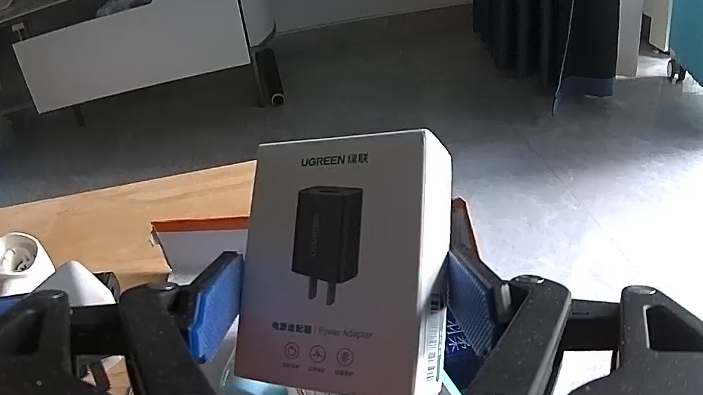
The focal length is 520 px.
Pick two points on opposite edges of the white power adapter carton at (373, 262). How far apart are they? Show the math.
Physical size ~ 5.0 cm
Edge pixels: (245, 252), (444, 268)
Size in pixels = sqrt((444 - 245)**2 + (268 - 252)**2) = 200 px
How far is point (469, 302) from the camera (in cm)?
10.8
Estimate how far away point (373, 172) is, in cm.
12.4
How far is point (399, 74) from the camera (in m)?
1.49
